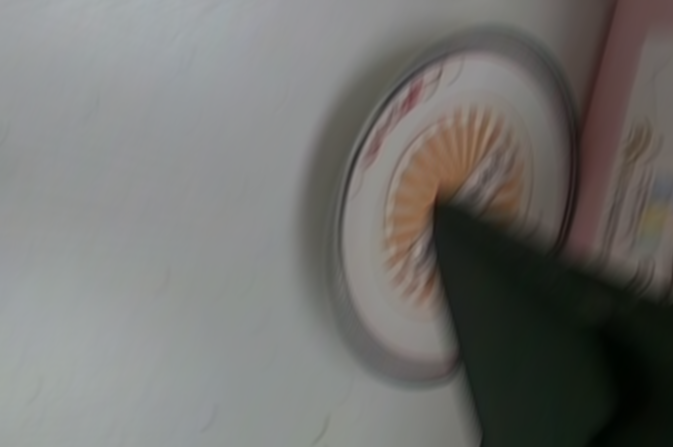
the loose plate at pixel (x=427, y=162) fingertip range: 244 millimeters
